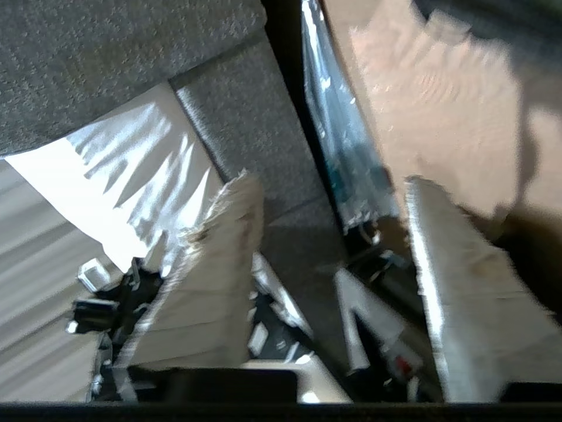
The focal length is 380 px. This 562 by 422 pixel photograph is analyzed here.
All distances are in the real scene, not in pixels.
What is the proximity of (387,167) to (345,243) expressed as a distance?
273 millimetres

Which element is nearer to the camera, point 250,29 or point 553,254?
point 553,254

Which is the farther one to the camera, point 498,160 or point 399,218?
point 399,218

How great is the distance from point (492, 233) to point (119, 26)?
0.70 metres

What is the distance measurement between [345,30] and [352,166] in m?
0.28

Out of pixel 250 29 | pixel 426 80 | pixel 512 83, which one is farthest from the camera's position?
pixel 250 29

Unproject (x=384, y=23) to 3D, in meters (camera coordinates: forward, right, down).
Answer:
(0.597, 0.166, -0.299)

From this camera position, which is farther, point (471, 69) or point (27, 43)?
point (27, 43)

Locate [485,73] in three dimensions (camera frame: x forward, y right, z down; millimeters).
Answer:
(474, 265, -178)

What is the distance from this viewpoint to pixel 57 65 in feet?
2.02

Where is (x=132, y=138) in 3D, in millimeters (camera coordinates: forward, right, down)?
(729, -280, -136)

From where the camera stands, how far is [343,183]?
89.5 cm

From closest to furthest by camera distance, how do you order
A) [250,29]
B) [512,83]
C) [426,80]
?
[512,83]
[426,80]
[250,29]

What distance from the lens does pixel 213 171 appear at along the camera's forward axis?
809 millimetres

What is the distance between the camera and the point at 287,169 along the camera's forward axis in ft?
2.86

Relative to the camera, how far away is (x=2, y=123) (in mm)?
612

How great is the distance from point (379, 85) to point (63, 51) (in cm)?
53.0

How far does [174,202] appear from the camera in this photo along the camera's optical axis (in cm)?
79.5

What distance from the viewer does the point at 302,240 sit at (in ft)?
3.10

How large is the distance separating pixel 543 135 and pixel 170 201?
65.4 centimetres

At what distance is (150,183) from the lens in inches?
30.15

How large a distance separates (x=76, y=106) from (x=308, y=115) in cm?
46.4

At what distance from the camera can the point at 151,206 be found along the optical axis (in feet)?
2.56
